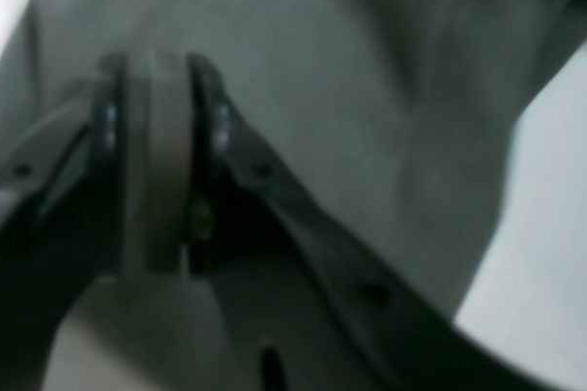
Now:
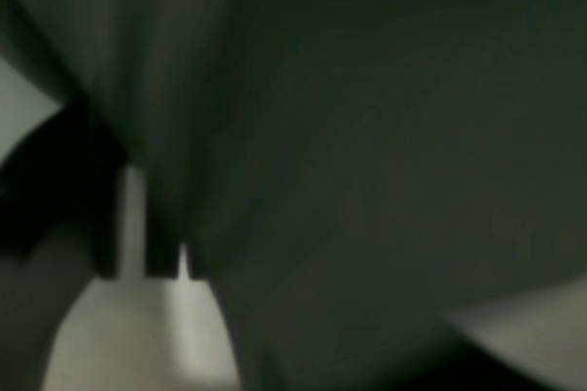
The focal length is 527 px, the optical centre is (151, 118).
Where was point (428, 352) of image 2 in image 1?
on the gripper
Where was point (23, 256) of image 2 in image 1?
on the gripper
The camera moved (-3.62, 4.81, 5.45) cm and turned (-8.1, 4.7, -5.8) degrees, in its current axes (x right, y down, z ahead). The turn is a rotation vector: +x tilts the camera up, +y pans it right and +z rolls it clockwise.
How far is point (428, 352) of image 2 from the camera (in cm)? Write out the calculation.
Match in image 1: it moves with the camera, so can't triangulate
Depth by eye ~ 5.4 cm
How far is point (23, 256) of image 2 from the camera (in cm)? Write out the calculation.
Match in image 1: it moves with the camera, so can't triangulate
Depth by eye ~ 7.2 cm
